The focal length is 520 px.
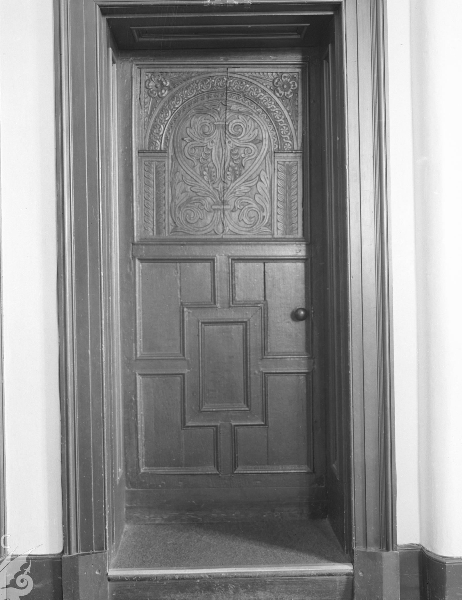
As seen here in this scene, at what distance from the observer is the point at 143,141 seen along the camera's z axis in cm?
242

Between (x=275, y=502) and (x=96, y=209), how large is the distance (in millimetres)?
1585

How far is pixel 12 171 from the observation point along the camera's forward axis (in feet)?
6.70

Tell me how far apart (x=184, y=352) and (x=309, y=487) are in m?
0.88

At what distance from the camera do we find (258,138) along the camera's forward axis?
2.44 m

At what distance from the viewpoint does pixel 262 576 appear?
2088 mm

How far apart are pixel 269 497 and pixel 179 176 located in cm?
159

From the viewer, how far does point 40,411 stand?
81.5 inches

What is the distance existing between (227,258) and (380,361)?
2.81 ft

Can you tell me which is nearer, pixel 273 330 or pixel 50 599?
pixel 50 599

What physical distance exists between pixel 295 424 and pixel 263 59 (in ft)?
5.72

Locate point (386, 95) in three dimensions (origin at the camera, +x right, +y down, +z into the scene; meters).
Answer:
(0.61, -0.81, 2.03)

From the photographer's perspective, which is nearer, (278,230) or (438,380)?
(438,380)

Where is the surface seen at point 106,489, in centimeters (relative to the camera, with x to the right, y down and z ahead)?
(-49, 75, 208)

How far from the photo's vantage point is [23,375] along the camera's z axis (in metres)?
2.07

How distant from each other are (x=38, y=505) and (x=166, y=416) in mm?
668

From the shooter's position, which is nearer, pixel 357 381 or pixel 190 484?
pixel 357 381

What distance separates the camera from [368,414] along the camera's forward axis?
208 centimetres

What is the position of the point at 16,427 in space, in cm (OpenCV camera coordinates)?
(-85, 51, 207)

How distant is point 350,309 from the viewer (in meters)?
2.08

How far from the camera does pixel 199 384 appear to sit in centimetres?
249
